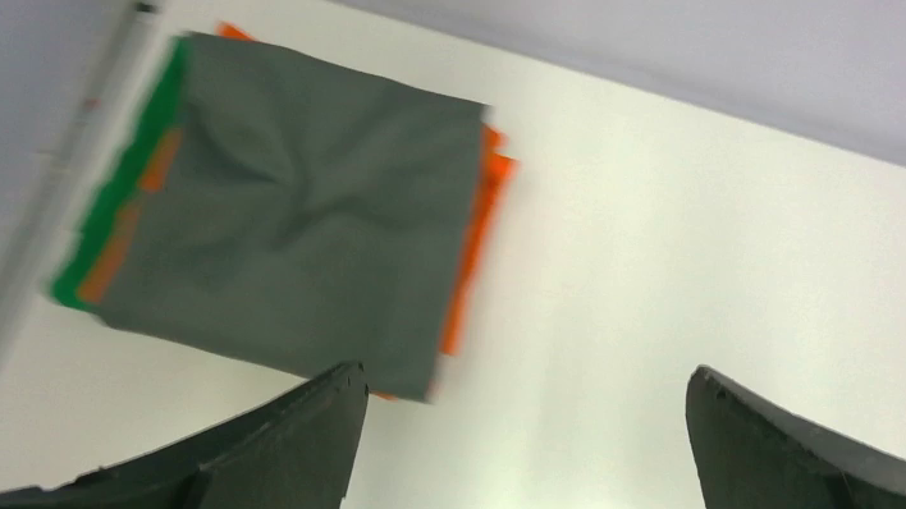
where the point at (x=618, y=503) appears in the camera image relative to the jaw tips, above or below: below
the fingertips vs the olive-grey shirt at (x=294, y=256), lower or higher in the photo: lower
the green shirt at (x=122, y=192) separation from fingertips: 0.340 m
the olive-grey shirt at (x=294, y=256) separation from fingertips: 0.250 m
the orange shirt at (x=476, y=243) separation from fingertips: 0.253 m
